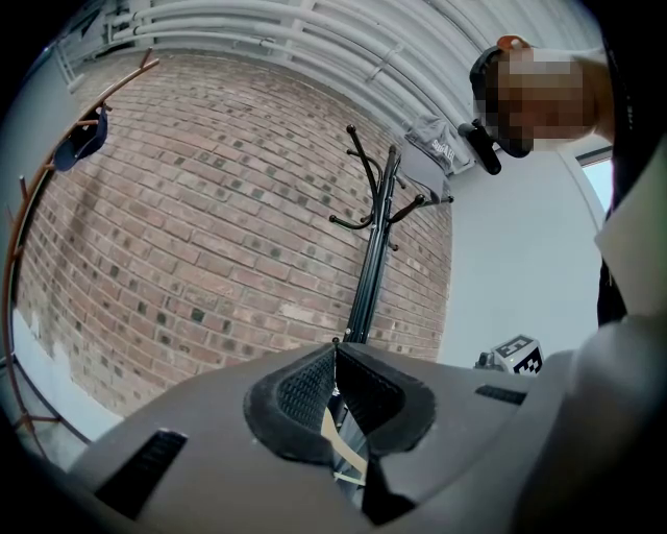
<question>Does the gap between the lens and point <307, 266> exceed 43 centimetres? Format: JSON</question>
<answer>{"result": true}</answer>
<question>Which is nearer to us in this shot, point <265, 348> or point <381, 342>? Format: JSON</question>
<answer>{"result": "point <265, 348>"}</answer>
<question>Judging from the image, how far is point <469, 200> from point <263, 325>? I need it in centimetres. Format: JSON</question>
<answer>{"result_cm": 173}</answer>
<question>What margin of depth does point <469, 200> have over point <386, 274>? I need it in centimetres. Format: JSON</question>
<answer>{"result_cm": 32}</answer>
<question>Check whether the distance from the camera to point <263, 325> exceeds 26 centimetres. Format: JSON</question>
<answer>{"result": true}</answer>
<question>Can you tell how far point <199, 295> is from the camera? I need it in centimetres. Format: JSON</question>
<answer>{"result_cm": 41}</answer>
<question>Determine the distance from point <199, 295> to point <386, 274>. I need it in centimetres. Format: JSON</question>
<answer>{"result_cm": 77}</answer>
